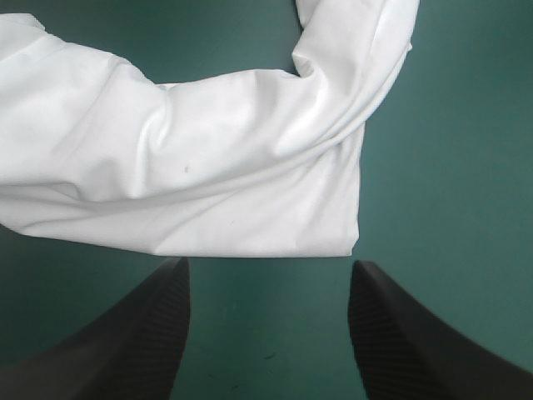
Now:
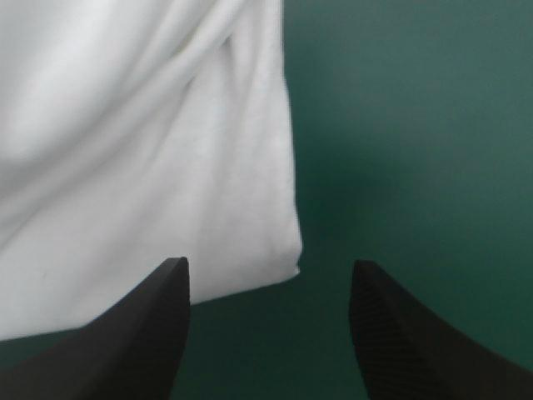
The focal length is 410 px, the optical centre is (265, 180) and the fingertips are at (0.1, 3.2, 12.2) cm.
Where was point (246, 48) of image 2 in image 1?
[349, 146]
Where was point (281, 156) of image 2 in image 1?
[355, 192]
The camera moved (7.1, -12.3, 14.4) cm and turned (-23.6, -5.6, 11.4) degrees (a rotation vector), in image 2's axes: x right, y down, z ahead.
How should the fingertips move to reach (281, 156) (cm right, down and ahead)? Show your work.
Match in image 1: (355, 192)
Lens distortion: small
Without the rotation = (355, 192) rotated by (23.6, 5.6, -11.4) degrees = (391, -12)
Parallax in y = -12 - 156 = -168 px
Pixels from centre = -12 - 180 = -192 px
Depth = (focal length * move down - pixels from centre * move ahead) / parallax = (410 * (-12.3) - (-192) * 14.4) / (-168) = (-5043 - (-2764.8)) / (-168) = -2278.2 / (-168) = 13.6 cm
Right of the camera = (x - centre x) * depth / focal length = (281 - 265) * 13.6 / 410 = 0.5 cm
Down from the camera = (y - centre y) * depth / focal length = (156 - 180) * 13.6 / 410 = -0.8 cm
From the fingertips = (right, down, depth) - fingertips = (0.5, -0.8, 13.6) - (0.1, 3.2, 12.2) = (0.4, -4.0, 1.4) cm
Between the fingers? no
